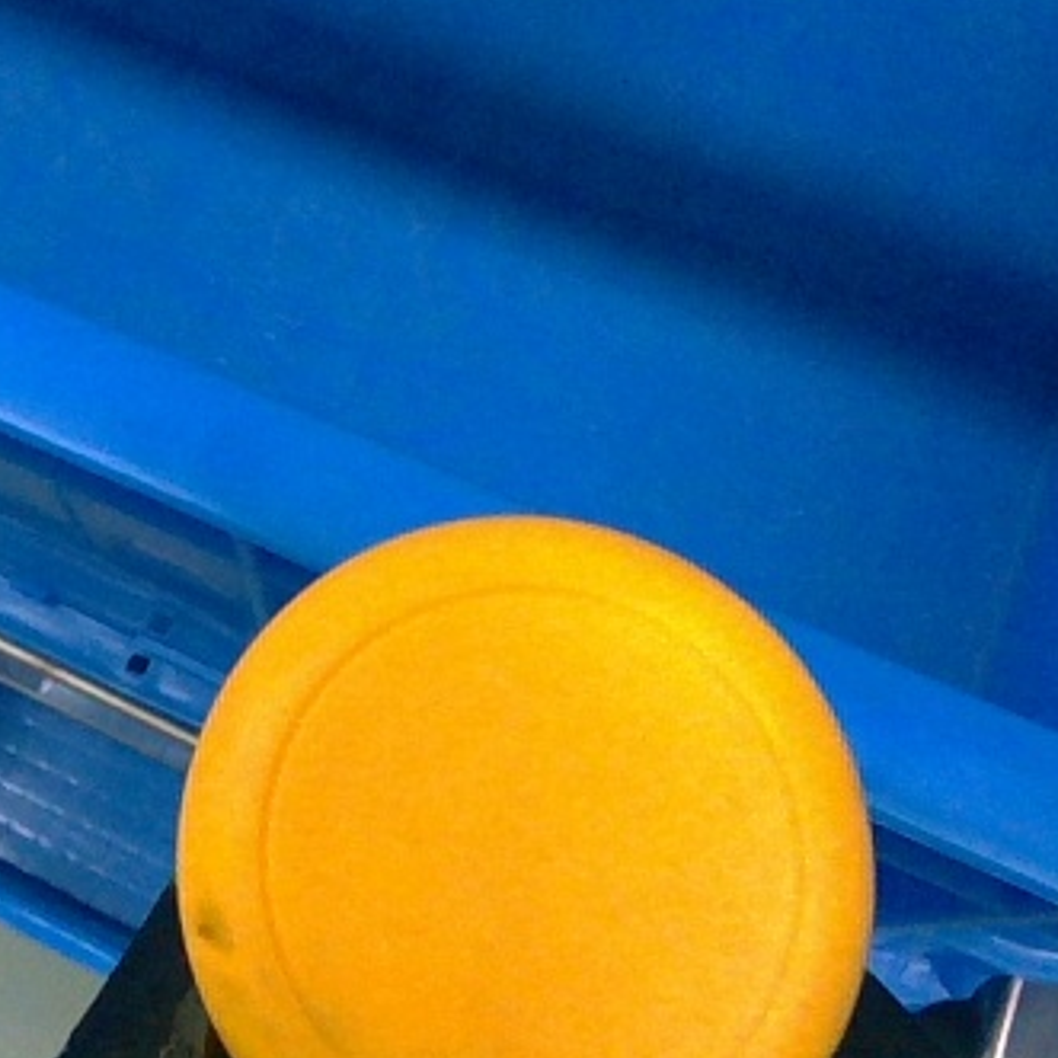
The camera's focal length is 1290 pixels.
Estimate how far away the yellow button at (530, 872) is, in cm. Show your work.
Real size ≈ 3.7 cm
Edge pixels: (180, 872), (871, 872)
Apparent size = 871 − 180 = 691 px
Depth = focal length × real size ÷ apparent size = 1290 × 3.7 ÷ 691 = 6.9 cm
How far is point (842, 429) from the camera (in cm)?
30.9
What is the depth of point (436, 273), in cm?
32.5
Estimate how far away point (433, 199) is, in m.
0.332
